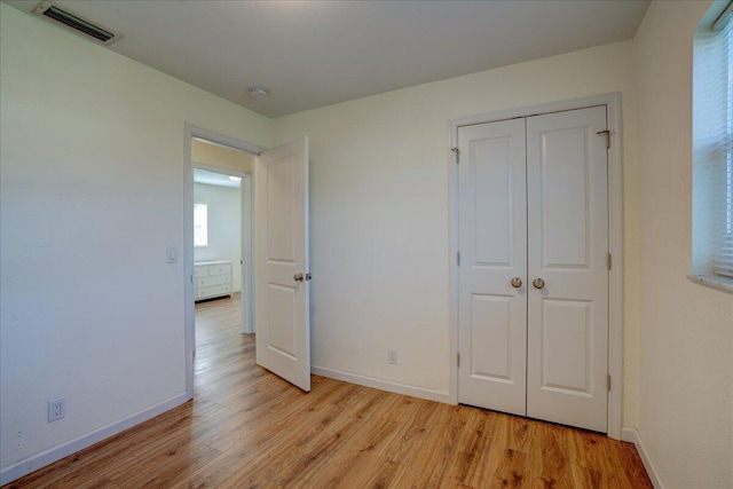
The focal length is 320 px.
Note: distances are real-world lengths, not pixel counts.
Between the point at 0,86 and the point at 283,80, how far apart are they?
1547 millimetres

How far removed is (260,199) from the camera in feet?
10.5

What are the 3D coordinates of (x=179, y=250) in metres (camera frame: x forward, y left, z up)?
(2.45, 1.41, -0.04)

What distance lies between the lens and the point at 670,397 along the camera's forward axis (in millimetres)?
1466

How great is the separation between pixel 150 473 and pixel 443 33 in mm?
2941

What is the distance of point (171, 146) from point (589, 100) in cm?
287

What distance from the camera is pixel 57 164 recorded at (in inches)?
73.4

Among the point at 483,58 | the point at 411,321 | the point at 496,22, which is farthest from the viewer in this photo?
the point at 411,321

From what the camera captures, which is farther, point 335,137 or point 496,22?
point 335,137

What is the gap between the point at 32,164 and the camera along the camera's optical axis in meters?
1.77

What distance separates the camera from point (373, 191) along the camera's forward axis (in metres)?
2.75

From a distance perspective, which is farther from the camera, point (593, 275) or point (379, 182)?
point (379, 182)

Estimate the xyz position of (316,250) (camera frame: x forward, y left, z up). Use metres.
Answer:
(3.06, 0.47, -0.05)

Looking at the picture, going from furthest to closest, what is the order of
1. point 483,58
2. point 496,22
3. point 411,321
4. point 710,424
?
point 411,321 → point 483,58 → point 496,22 → point 710,424

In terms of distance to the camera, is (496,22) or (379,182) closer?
(496,22)

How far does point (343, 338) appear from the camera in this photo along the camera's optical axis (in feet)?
9.59

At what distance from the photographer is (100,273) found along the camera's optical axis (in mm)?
2033

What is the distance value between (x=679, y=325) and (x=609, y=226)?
79cm

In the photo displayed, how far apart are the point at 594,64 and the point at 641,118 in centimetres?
48

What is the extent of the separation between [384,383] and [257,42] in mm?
2625

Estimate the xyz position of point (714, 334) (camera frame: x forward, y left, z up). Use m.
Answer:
(1.12, -1.20, -0.31)

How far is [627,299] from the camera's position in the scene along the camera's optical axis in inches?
77.5

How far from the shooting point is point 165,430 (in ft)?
6.99
